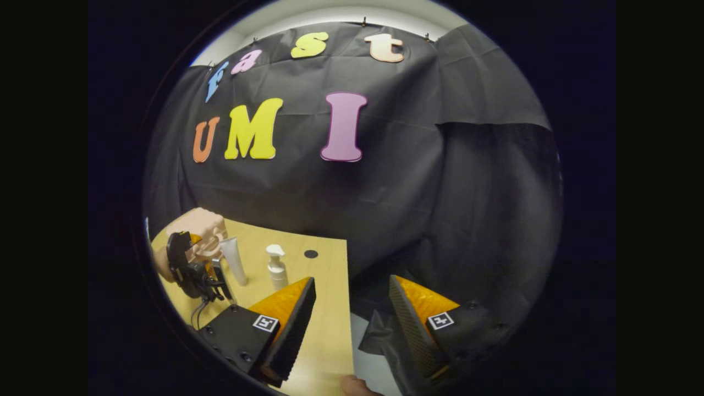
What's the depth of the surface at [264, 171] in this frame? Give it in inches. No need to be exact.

29 in

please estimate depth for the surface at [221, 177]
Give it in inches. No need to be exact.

29 in

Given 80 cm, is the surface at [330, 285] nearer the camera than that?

Yes

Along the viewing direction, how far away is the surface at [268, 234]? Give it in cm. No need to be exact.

77 cm

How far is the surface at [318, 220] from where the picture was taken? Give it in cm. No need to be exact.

81 cm

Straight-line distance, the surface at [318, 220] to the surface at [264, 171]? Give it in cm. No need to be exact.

36 cm

